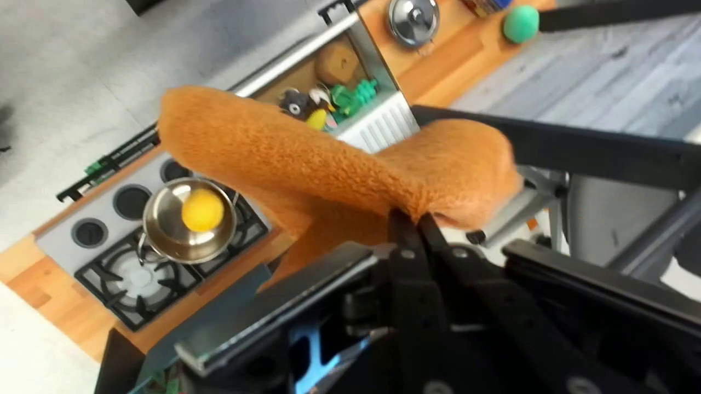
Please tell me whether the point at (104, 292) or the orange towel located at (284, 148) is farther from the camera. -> point at (104, 292)
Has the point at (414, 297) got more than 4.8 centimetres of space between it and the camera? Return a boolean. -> true
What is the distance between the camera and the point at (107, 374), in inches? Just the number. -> 22.8
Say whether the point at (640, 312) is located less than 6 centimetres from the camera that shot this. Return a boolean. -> false
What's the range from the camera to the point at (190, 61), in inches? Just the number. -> 46.2
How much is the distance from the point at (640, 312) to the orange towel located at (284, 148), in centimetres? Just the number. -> 12.9
